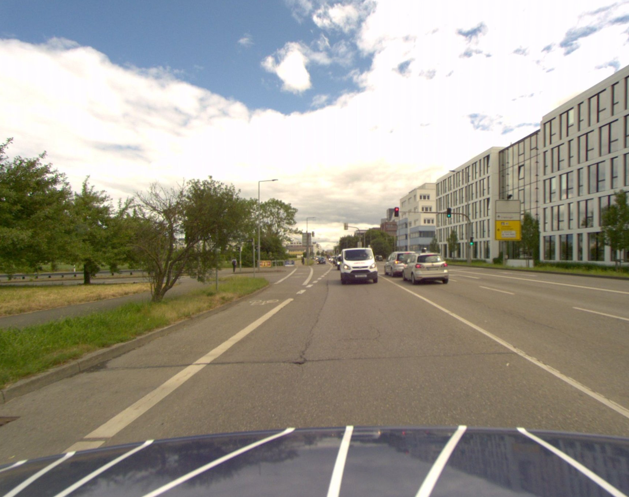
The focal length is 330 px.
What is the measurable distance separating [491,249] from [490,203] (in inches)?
291

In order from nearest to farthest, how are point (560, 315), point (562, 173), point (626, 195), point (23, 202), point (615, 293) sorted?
point (560, 315)
point (615, 293)
point (23, 202)
point (626, 195)
point (562, 173)

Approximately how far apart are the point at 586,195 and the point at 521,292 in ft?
98.2

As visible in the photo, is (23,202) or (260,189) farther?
(260,189)

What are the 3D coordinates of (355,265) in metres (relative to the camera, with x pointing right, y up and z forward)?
(2.23, -0.93, 17.28)

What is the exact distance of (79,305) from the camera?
11.7 m

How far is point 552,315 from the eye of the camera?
24.9ft

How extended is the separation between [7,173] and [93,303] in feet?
22.8

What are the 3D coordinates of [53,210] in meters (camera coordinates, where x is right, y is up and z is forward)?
(-9.88, 1.40, 14.08)

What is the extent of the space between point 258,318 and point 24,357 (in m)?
5.01

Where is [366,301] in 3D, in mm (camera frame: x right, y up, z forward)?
(1909, -1892, 11600)

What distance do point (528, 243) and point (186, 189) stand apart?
119 ft

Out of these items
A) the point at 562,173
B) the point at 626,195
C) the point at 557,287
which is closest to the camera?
the point at 557,287

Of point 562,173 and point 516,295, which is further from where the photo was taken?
point 562,173

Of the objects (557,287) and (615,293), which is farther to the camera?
(557,287)

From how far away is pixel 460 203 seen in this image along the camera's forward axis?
63.2 m

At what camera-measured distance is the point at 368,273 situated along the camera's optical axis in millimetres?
18134

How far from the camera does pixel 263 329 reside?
7.91 meters

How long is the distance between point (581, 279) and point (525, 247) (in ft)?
69.3

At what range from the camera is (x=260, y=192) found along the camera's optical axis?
39.1m

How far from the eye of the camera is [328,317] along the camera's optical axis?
29.7 feet

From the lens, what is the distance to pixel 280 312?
10.1 metres

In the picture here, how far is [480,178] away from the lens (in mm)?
55085
